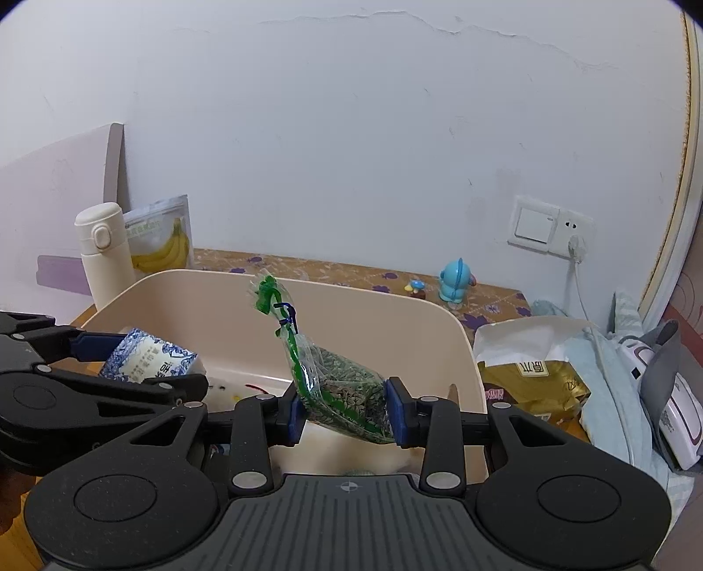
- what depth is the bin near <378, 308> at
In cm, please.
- 27.8 cm
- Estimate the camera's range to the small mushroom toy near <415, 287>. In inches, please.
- 19.2 in
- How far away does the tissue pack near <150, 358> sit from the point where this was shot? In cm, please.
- 17.1 cm
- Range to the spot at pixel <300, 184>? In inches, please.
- 20.7 in
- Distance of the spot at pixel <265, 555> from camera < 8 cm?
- yes
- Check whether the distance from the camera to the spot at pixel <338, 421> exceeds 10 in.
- no
